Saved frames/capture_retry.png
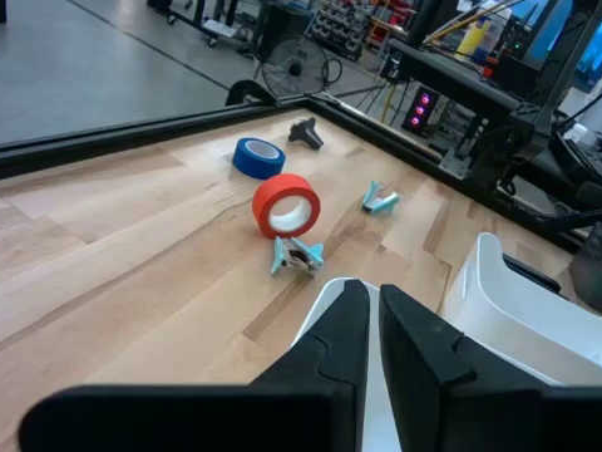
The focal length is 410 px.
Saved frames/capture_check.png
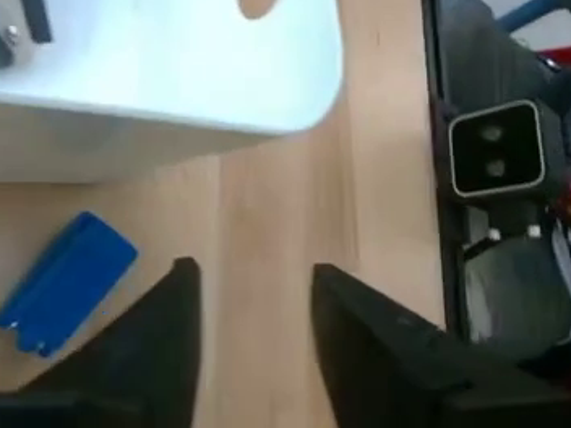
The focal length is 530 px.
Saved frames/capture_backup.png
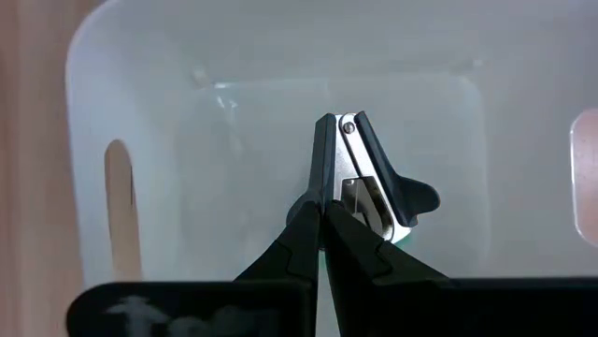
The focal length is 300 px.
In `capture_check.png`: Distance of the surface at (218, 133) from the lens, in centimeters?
It's roughly 10.2 centimetres from the lens.
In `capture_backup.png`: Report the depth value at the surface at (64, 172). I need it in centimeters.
Estimated at 15.7 centimetres.
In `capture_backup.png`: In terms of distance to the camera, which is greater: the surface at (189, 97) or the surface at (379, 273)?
The surface at (189, 97) sits farther back.
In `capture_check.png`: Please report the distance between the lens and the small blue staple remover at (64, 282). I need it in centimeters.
That's 15.3 centimetres.
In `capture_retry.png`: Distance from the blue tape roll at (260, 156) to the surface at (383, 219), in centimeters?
Around 17.2 centimetres.
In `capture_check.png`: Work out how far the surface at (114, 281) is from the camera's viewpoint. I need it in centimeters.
Maybe 16.3 centimetres.
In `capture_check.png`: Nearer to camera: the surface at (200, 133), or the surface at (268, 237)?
The surface at (200, 133) is closer to the camera.
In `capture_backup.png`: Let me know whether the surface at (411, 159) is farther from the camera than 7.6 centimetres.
yes
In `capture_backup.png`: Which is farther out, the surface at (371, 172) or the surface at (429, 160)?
The surface at (429, 160) is further away.
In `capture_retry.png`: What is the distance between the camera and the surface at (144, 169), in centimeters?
Its depth is about 40.8 centimetres.
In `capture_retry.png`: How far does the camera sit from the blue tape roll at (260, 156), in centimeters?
It's roughly 48.0 centimetres from the lens.
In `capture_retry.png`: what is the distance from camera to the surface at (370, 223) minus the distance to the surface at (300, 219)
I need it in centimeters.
Depth difference is 8.4 centimetres.
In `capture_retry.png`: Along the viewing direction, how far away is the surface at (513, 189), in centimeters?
That's 73.7 centimetres.
